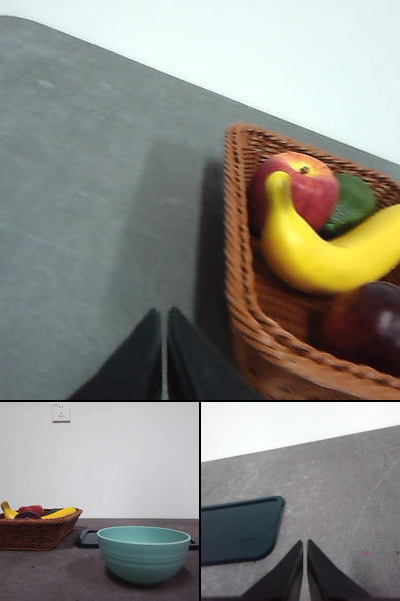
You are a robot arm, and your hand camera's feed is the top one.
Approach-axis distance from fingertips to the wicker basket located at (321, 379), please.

About 68 millimetres

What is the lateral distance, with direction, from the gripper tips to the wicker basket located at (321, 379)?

Right 70 millimetres

